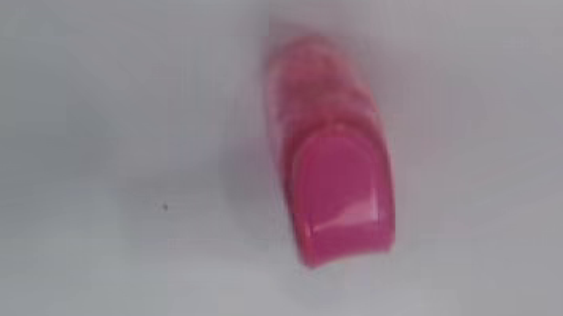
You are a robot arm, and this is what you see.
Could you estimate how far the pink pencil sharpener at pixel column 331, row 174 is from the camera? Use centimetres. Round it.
Approximately 13 cm.
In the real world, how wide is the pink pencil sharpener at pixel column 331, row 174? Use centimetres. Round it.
Approximately 2 cm.
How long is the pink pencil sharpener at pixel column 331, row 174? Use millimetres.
Approximately 44 mm.
